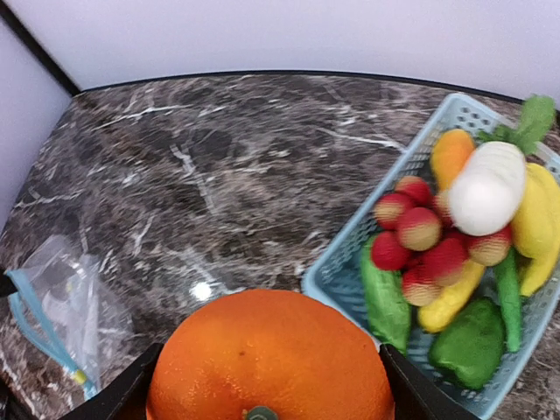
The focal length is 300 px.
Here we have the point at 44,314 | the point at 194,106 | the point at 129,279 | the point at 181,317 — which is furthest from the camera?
the point at 194,106

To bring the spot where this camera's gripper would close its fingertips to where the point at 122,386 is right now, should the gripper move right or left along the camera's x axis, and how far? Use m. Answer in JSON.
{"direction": "left", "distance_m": 0.040}

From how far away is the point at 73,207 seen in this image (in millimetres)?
478

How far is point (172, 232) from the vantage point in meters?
0.400

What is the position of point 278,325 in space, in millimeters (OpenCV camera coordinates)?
(2, 29, 71)

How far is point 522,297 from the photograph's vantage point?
0.704 ft

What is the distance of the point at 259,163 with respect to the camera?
415 mm

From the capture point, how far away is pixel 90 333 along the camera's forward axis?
1.175 ft

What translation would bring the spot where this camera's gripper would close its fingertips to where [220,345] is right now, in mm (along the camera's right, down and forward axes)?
(-12, -20, -28)

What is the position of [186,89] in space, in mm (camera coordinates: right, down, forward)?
(-165, -234, 533)

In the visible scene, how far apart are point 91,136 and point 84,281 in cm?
32.9

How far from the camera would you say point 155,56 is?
0.553 meters

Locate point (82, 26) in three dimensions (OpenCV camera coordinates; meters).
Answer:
(-0.423, -0.411, 0.490)

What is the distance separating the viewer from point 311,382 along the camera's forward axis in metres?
0.060

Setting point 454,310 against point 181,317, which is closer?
point 454,310

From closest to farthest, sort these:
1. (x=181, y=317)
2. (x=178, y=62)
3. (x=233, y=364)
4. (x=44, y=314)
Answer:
(x=233, y=364) → (x=44, y=314) → (x=181, y=317) → (x=178, y=62)

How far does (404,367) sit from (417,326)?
0.236 meters

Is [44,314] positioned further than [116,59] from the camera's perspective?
No

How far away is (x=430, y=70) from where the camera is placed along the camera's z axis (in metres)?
0.416

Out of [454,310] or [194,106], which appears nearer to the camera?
[454,310]

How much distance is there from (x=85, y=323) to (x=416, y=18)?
0.668 metres

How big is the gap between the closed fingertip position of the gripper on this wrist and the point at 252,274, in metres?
0.258

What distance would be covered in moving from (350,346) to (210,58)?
0.588 m

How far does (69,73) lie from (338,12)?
733 millimetres

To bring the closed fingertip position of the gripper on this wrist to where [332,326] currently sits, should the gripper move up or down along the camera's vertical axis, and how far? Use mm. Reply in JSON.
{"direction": "up", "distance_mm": 21}

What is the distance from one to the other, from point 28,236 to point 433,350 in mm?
711

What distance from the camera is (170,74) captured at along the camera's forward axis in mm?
597
